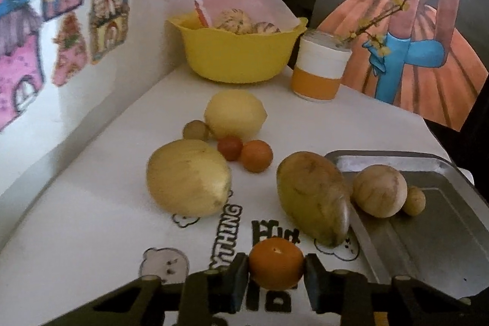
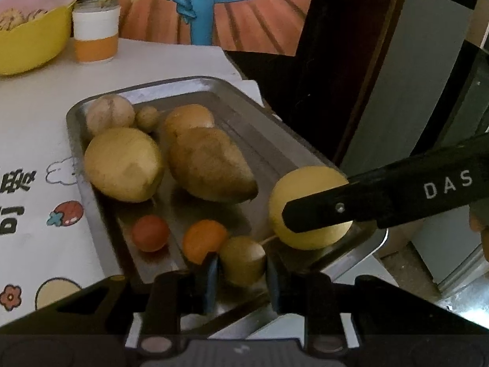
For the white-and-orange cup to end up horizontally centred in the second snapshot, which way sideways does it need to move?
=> right
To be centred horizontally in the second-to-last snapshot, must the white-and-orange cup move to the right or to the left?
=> left
